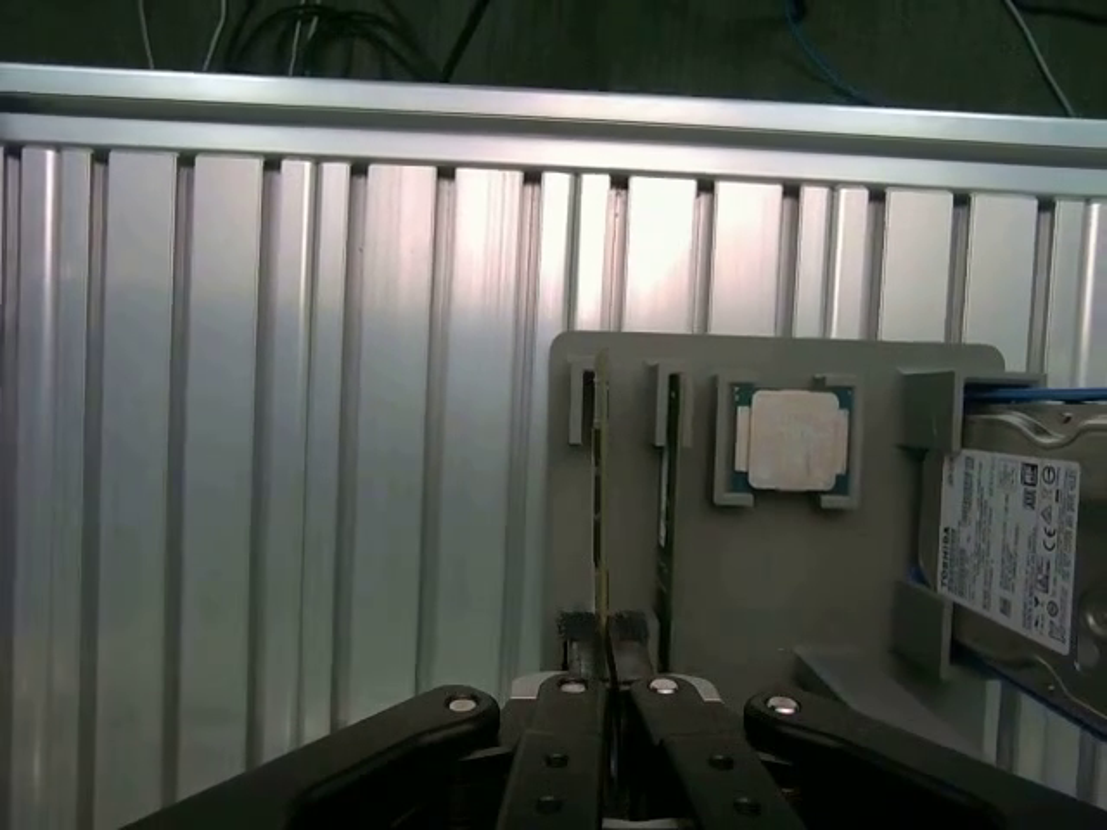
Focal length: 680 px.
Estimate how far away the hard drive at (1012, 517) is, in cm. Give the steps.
Physical size ≈ 10.1 cm
Edges: (1012, 403), (1012, 682)
Size in pixels = 682 - 403 = 279 px
Distance = focal length × physical size / size in pixels = 680 × 10.1 / 279 = 24.6 cm
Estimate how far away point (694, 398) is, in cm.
30.5
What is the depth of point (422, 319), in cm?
31.2
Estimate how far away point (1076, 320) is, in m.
0.315
